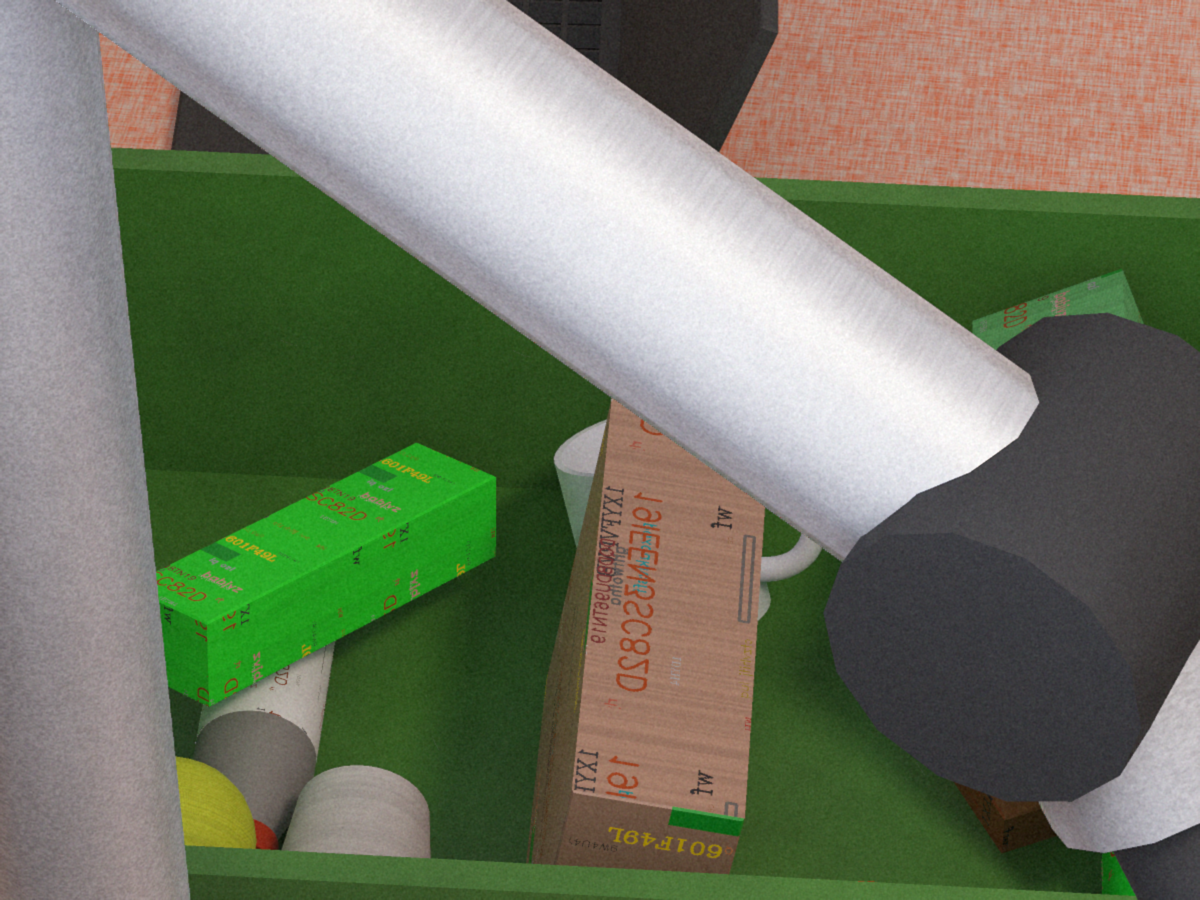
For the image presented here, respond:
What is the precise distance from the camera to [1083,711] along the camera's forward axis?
1204 millimetres

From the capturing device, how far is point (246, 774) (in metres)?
1.89

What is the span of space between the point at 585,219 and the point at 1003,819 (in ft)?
2.43

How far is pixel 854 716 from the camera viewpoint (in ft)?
6.46

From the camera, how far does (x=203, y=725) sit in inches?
75.33

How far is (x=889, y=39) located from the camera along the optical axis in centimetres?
231.3

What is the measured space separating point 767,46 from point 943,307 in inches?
5.27

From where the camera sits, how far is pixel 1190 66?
7.540ft

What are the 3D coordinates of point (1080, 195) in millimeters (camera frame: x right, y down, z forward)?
(196, -104, 1957)

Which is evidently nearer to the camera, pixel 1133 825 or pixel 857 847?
pixel 1133 825

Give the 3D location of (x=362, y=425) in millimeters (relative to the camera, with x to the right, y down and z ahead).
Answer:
(-101, -10, 2054)

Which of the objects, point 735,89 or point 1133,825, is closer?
point 1133,825

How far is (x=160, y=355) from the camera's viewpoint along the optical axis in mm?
2035

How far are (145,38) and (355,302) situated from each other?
0.79 meters

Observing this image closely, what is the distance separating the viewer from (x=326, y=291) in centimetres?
200.5

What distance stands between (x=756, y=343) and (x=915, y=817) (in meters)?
0.75

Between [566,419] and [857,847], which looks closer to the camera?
[857,847]

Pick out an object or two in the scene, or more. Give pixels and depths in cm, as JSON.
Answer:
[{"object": "box", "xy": [321, 569], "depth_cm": 189.8}]
